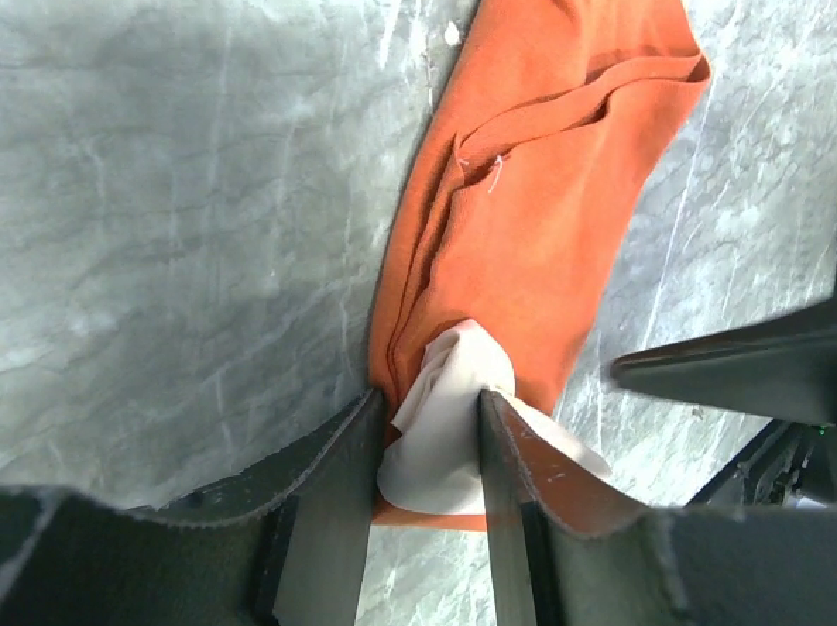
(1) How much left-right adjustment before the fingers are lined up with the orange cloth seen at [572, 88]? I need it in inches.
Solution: Right by 1.5 inches
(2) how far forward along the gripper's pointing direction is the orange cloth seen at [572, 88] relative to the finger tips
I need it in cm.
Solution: 7.0 centimetres
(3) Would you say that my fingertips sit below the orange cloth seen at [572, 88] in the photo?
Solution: Yes
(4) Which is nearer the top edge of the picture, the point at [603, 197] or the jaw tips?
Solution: The point at [603, 197]
